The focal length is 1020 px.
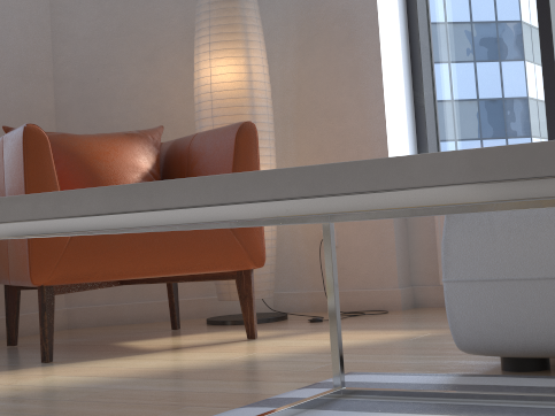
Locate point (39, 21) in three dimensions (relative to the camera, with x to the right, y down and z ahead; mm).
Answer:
(-1101, -864, 4642)

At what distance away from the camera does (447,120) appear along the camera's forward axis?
496 cm

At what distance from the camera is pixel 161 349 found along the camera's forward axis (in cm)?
354

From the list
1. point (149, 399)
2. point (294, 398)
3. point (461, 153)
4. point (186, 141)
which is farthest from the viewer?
point (186, 141)

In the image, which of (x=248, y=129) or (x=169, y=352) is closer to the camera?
(x=169, y=352)

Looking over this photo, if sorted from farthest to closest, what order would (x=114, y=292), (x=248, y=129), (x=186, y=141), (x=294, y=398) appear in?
(x=114, y=292) > (x=186, y=141) > (x=248, y=129) > (x=294, y=398)

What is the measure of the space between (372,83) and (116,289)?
1517mm

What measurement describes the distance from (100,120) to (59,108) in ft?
0.65

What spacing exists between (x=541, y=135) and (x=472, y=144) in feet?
1.08

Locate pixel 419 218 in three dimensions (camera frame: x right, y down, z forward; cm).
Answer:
(65, 5, 470)

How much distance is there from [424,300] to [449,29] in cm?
132

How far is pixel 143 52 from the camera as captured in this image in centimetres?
481

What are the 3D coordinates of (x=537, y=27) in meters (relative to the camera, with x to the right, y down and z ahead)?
(1.20, -0.84, 4.74)

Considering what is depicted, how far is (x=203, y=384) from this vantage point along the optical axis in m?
2.65

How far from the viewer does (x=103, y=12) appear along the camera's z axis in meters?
4.77

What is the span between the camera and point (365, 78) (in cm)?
466

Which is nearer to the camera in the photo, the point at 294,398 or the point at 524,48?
the point at 294,398

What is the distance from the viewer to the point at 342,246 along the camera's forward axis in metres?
4.73

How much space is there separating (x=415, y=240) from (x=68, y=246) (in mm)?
1895

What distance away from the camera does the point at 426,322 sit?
3974 millimetres

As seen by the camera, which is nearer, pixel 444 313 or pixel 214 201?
pixel 214 201

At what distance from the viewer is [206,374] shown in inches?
112

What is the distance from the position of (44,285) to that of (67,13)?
1827 millimetres
